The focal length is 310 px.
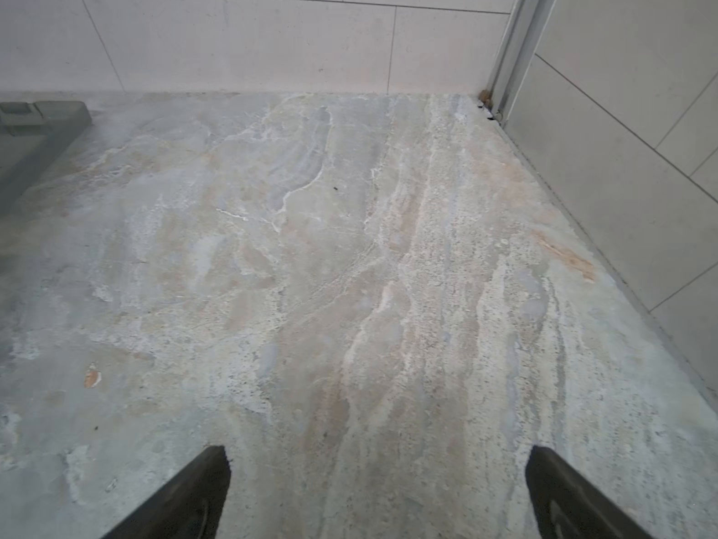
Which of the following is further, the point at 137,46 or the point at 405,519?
the point at 137,46

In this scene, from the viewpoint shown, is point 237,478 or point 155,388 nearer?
point 237,478

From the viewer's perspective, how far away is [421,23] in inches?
14.83

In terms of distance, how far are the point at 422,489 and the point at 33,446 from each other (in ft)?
0.593

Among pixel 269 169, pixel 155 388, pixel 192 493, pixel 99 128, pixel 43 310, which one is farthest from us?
pixel 99 128

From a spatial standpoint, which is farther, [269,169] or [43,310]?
[269,169]

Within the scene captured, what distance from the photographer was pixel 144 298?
7.68 inches

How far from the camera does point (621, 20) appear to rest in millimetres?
282

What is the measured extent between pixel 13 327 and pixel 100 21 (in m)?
0.315

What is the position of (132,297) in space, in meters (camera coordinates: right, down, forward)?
(-0.137, 0.017, 0.195)

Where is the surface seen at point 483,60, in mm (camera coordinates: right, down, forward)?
(165, -255, 412)

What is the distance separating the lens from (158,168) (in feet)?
0.900

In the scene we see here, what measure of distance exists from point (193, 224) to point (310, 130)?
0.502ft

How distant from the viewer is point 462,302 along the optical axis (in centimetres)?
20.4

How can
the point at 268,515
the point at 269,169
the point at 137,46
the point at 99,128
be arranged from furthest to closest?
1. the point at 137,46
2. the point at 99,128
3. the point at 269,169
4. the point at 268,515

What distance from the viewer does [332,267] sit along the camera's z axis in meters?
0.217

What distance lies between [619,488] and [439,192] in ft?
0.726

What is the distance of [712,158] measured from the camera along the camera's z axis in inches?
8.73

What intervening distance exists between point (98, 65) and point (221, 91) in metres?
0.120

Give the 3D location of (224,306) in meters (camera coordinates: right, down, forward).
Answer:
(-0.082, 0.022, 0.194)

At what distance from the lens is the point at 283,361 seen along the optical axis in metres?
0.174

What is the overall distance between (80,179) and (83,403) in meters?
0.185

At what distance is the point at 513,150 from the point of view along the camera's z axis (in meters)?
0.352
